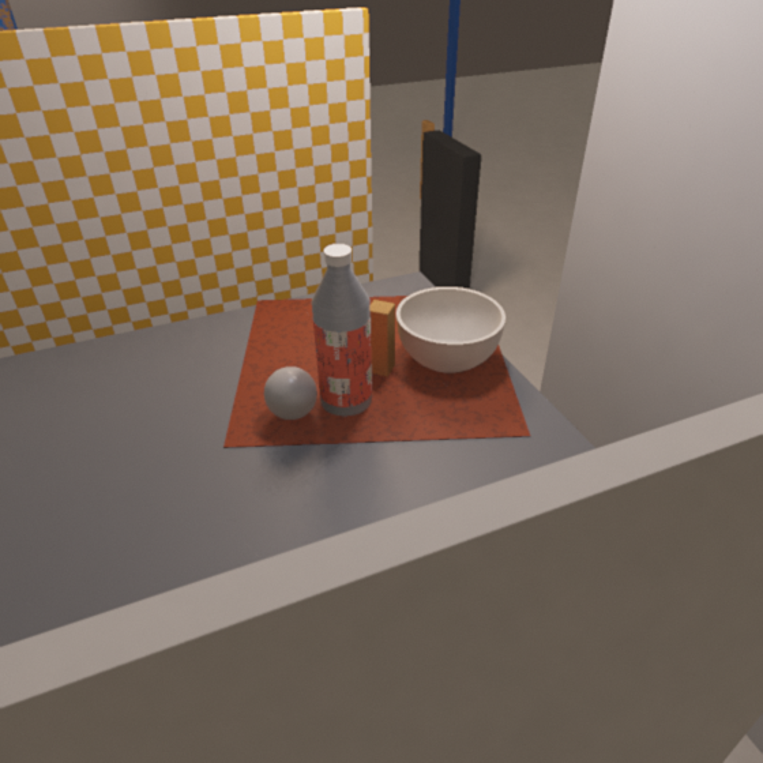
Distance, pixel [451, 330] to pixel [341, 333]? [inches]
10.4 in.

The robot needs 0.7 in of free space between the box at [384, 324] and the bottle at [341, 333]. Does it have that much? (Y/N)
Y.

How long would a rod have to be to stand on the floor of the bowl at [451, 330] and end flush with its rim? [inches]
2.7 in.

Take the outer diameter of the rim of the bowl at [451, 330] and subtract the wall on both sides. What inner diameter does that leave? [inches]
5.5 in.

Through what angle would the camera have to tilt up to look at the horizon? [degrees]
38 deg.

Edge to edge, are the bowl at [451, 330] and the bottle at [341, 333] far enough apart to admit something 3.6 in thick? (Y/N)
N.

